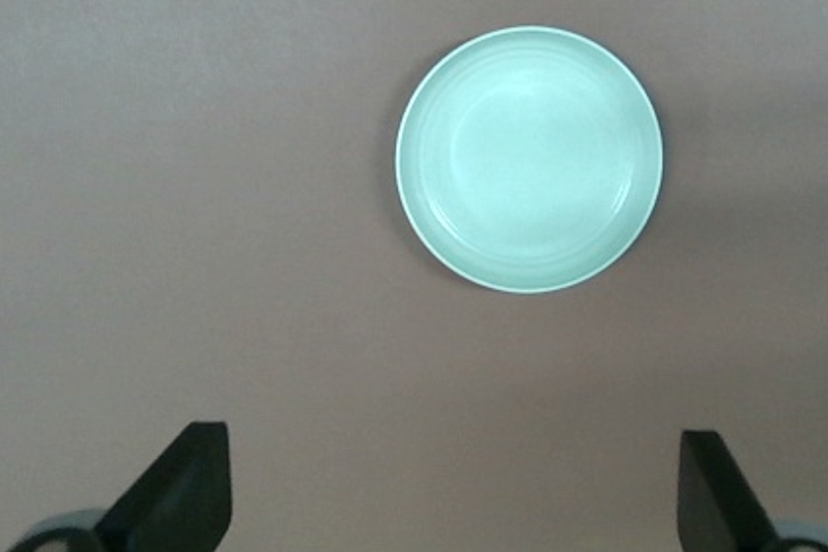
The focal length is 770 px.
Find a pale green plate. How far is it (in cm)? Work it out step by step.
Pixel: (529, 146)
Edges: (397, 160), (661, 160)
Size in the image = 661 − 397 = 264 px
Real size ≈ 17.9 cm
Distance = focal length × real size ÷ size in the image = 770 × 17.9 ÷ 264 = 52.2 cm
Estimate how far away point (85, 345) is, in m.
0.553
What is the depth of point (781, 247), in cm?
54.3
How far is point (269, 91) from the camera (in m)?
0.526
